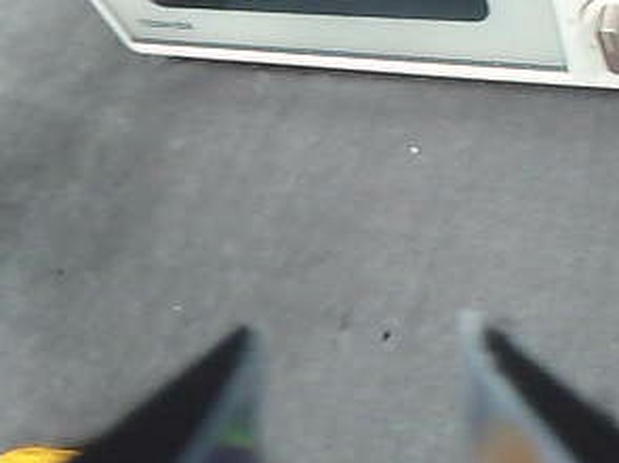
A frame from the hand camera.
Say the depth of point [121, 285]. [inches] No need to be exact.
It's 22 inches away.
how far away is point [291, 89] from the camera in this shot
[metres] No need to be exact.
It's 0.60 metres away.
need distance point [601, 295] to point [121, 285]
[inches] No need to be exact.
Approximately 11 inches.
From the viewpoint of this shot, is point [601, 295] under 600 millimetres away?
Yes
